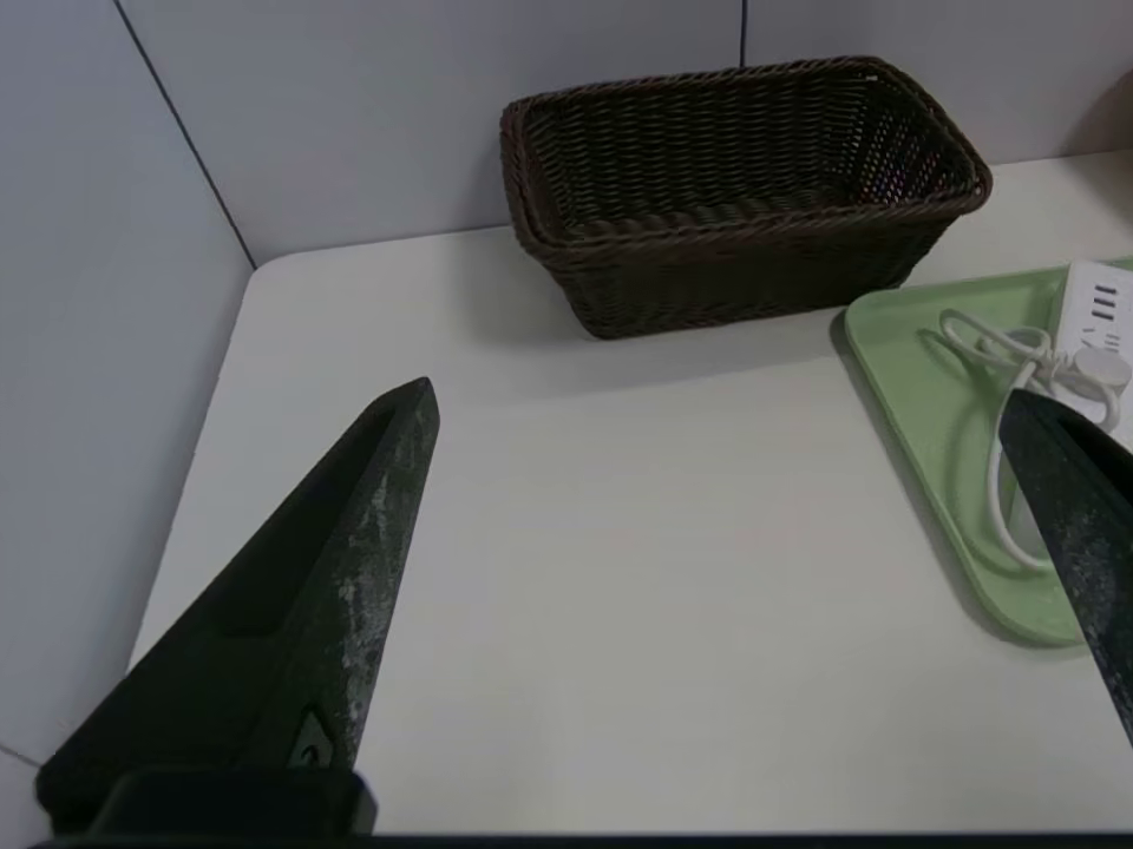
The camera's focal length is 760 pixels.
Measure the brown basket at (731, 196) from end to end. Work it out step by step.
Physical size ≈ 29.3 cm
Edge pixels: (513, 223), (982, 162)
Size in the image = √((982 − 513)² + (223 − 162)²) = 473 px
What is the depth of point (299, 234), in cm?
60.5
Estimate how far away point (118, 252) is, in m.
0.442
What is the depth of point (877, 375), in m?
0.485
